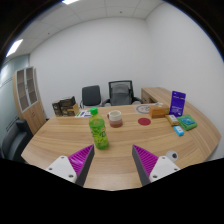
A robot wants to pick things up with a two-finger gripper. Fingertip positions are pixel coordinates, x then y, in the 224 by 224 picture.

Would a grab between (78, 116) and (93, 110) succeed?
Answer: No

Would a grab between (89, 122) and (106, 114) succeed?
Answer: No

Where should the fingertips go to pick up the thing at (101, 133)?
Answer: [[88, 118], [101, 114]]

